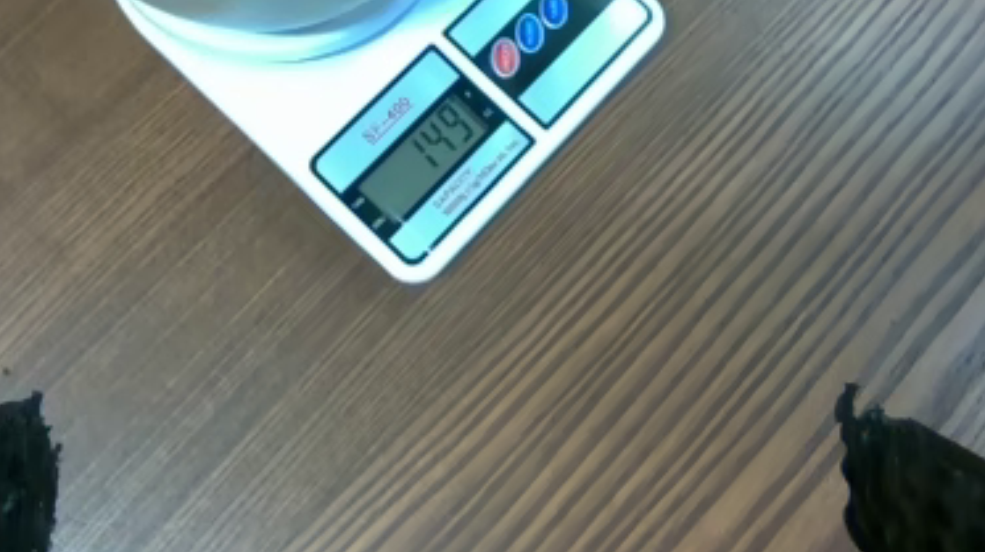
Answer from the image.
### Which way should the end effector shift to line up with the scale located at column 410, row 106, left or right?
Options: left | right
left

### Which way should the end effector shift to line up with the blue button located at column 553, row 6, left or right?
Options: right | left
right

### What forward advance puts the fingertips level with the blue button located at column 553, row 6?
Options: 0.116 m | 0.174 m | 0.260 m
0.260 m

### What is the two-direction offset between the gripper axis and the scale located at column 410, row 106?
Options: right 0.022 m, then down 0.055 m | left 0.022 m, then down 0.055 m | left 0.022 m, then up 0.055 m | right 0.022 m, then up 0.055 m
left 0.022 m, then down 0.055 m

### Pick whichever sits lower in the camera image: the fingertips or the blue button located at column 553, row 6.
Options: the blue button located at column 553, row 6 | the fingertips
the fingertips

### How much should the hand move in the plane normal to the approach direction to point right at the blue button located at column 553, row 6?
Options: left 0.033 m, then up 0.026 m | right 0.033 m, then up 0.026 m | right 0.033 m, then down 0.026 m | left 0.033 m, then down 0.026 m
right 0.033 m, then down 0.026 m

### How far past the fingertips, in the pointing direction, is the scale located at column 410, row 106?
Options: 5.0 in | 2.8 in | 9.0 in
9.0 in

